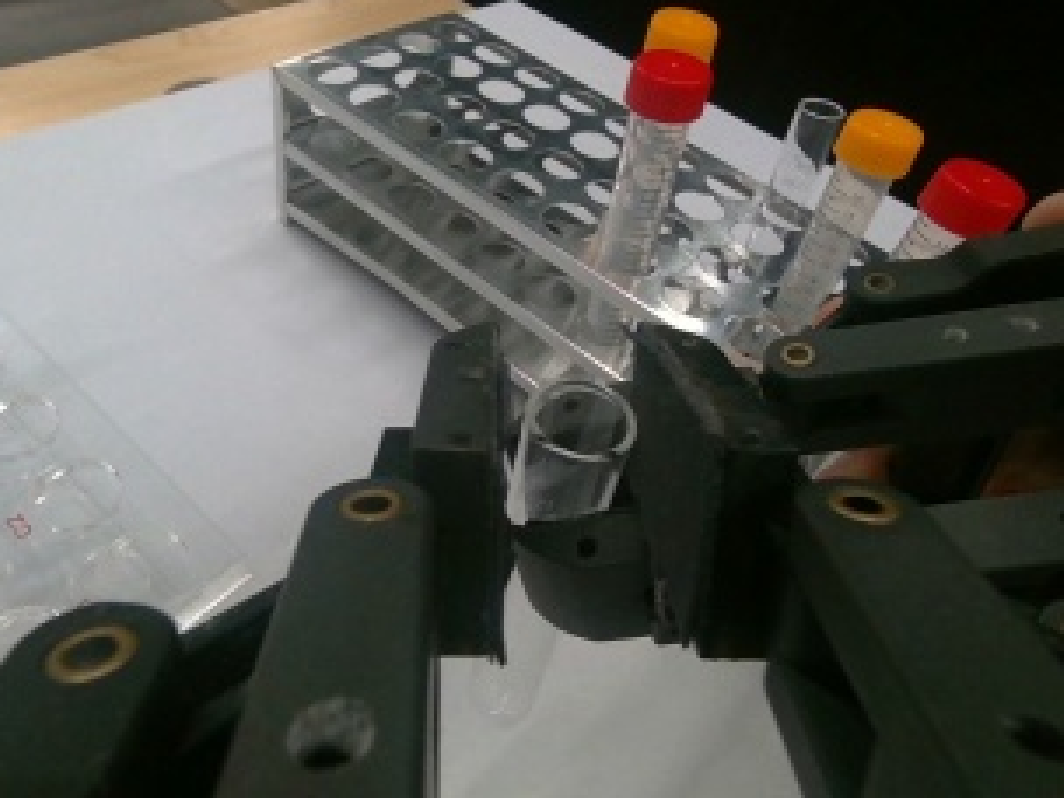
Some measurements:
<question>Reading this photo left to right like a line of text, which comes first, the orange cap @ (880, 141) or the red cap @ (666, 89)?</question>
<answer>the red cap</answer>
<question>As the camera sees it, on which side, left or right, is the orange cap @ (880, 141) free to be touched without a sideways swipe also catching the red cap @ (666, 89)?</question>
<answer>right</answer>
